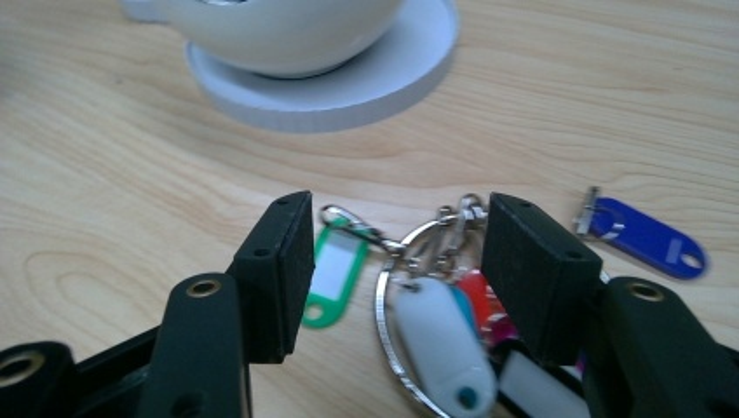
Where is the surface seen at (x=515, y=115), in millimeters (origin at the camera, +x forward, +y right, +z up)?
(200, 77, 49)

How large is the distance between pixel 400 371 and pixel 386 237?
5.4 cm

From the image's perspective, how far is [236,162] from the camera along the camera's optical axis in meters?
0.191

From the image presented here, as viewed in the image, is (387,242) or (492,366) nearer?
(492,366)

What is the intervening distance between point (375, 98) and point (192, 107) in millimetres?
108

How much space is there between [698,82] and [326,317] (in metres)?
0.236

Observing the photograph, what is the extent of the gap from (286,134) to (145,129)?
81 millimetres

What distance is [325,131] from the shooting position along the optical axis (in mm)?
199

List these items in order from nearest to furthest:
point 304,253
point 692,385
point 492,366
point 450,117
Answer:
1. point 692,385
2. point 304,253
3. point 492,366
4. point 450,117

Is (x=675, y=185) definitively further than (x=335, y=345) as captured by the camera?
Yes

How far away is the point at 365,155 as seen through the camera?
18.9 centimetres

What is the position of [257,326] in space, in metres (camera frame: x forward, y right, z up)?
(0.074, -0.022, -0.023)

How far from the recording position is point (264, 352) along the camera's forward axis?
0.076 metres

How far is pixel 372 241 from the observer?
6.23 inches

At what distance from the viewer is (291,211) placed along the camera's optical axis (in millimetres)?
91

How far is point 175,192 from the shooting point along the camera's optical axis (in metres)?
0.183

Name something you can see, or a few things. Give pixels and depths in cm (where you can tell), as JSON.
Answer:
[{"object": "metal key ring", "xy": [410, 262]}, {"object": "white tag", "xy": [434, 335], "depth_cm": 13.0}, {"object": "blue tag", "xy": [649, 237], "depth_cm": 15.2}]

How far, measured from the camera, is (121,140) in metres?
0.205
